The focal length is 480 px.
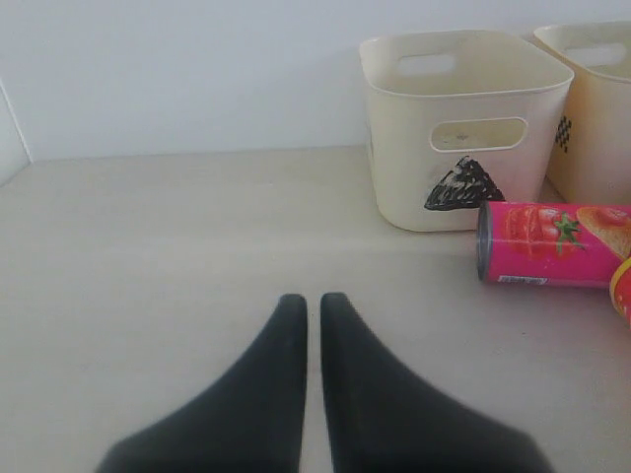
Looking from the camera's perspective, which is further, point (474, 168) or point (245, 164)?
point (245, 164)

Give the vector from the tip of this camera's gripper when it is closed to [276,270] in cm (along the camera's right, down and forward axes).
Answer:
(-3.6, 2.0, 33.2)

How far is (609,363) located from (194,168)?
0.516m

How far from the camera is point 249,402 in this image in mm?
68

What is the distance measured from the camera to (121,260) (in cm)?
48.2

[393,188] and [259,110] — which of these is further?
[259,110]

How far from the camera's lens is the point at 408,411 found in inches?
2.54

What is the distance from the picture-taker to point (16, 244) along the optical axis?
0.520 m

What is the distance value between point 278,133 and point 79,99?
27.8 centimetres

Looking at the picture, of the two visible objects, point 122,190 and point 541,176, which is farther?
point 122,190

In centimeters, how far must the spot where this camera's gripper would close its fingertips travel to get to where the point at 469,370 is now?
25.6

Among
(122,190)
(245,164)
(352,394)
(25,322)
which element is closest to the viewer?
(352,394)

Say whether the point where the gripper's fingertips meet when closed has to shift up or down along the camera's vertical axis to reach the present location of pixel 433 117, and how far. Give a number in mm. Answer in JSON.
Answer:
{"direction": "up", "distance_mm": 113}

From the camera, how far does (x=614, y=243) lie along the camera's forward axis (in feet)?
1.140

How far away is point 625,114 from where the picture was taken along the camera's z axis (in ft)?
1.361

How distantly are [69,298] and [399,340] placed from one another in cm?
29.1

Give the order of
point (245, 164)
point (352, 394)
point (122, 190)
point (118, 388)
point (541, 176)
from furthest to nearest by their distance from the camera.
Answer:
point (245, 164) → point (122, 190) → point (541, 176) → point (118, 388) → point (352, 394)

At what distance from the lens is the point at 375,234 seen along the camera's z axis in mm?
493

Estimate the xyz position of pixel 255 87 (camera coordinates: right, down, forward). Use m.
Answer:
(-0.078, -0.173, 0.658)

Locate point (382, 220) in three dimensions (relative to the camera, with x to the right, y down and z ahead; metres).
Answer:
(0.073, 0.006, 0.517)

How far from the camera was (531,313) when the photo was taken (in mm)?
383

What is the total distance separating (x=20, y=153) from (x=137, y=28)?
0.870 feet

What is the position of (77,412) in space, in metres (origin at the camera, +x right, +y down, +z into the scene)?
(-0.159, 0.133, 0.329)

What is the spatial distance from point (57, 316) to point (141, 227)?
14.3cm

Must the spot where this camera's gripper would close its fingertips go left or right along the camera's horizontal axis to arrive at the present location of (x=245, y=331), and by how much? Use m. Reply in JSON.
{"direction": "left", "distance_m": 0.056}

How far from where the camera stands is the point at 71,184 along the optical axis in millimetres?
643

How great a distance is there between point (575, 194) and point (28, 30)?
68.2 centimetres
